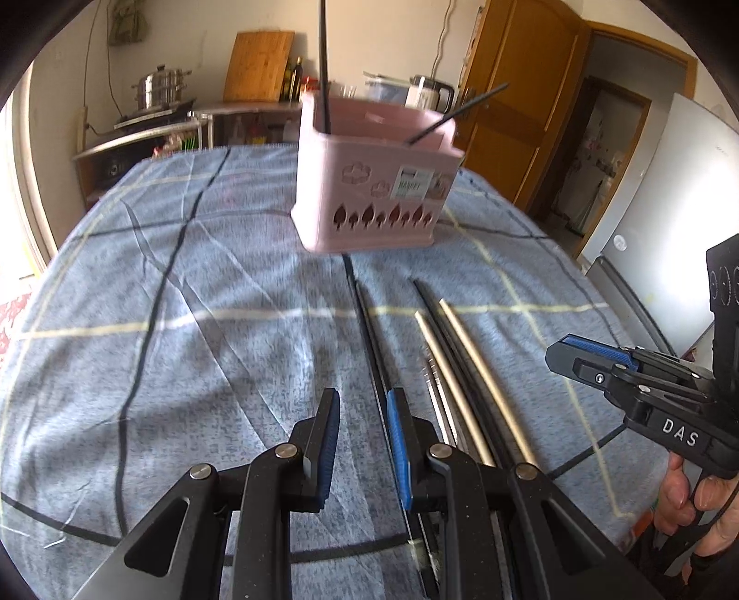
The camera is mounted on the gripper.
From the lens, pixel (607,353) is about 13 cm away.
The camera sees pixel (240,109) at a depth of 83 cm.
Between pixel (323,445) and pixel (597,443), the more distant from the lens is pixel (597,443).
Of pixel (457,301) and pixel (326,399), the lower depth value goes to pixel (326,399).
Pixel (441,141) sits 25 cm from the camera.
